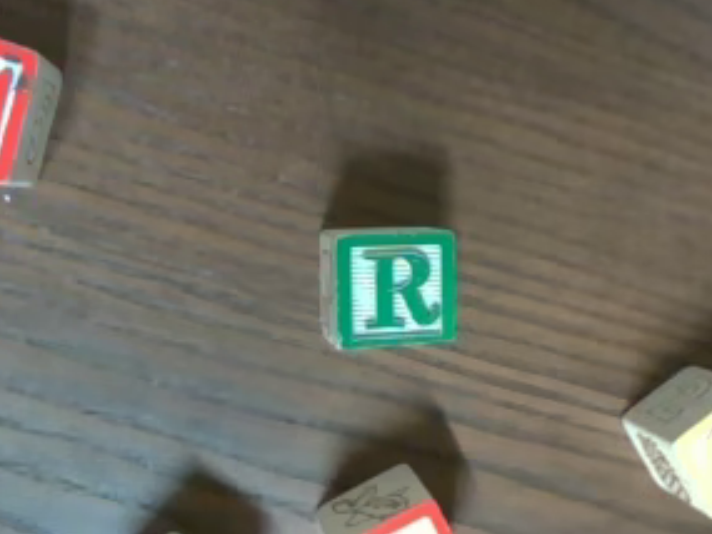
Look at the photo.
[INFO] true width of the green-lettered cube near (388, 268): 32 millimetres.
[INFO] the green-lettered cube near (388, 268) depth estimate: 196 millimetres.
